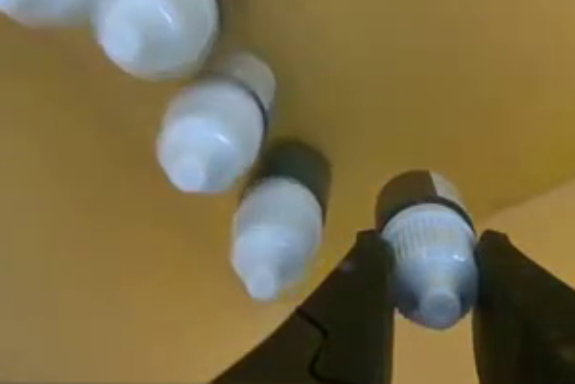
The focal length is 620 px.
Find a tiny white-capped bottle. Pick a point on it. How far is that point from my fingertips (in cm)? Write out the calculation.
Where the fingertips would meet: at (423, 282), depth: about 10.9 cm
Tiny white-capped bottle: at (215, 123), depth: about 10.3 cm
Ahead = object depth - fingertip depth = 10.3 - 10.9 = -0.6 cm
Right of the fingertips: about -3.5 cm
Down from the fingertips: about -2.7 cm
Distance = sqrt(ahead^2 + right^2 + down^2) = sqrt((-0.6)^2 + (-3.5)^2 + (-2.7)^2) = 4.5 cm
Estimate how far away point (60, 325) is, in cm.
17.0
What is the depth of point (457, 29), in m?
0.141
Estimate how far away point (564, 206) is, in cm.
15.8
